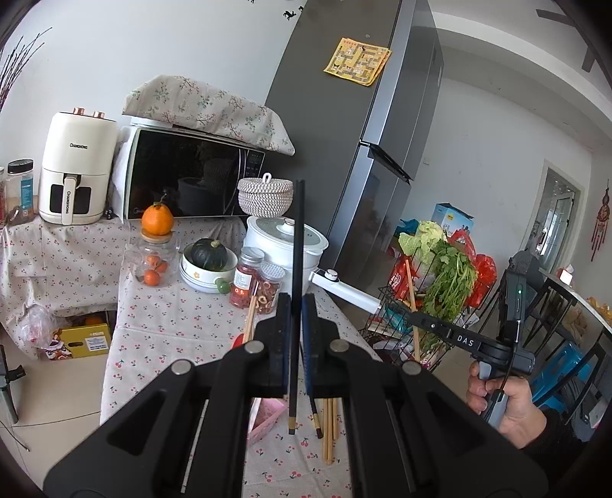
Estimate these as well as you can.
Query: Looking at this photo, would you say the point at (388, 122) is nearer to the camera than the point at (235, 225)? Answer yes or no.
Result: yes
Query: Distance from the point at (215, 288) to the point at (174, 153)? Answer in meters. Just the number.
Result: 0.370
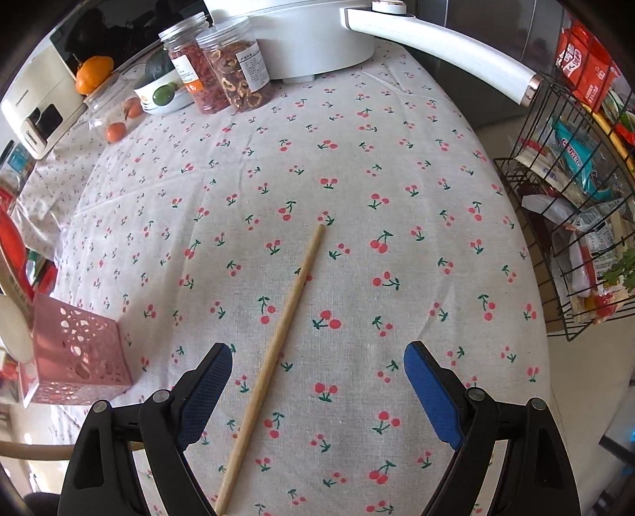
Query: Looking at this photo, would you say the point at (266, 392) is nearer to the camera than the point at (167, 410)? Answer yes or no.
Result: no
Query: Distance from the point at (308, 326) to the point at (488, 221)? Answer in meters. Just the number.
Result: 0.158
